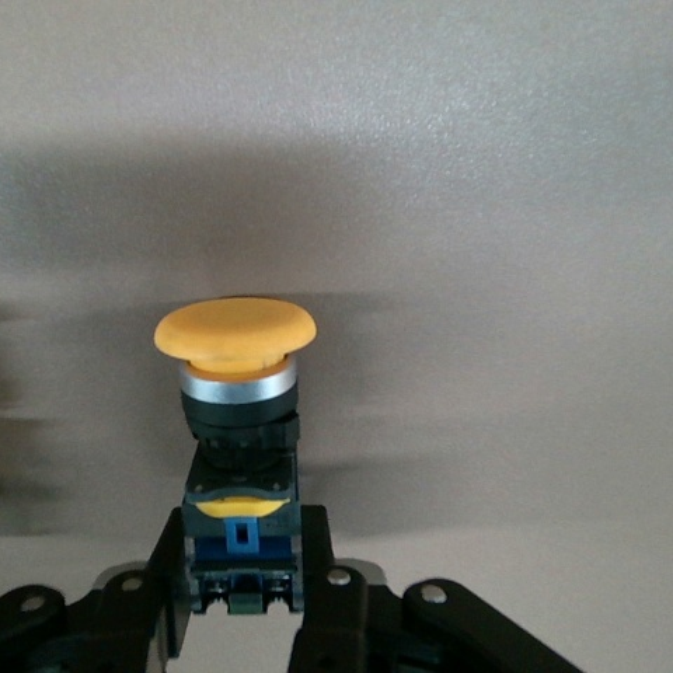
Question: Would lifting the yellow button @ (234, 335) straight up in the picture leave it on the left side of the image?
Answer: yes

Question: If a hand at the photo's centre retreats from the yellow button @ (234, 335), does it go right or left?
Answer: right

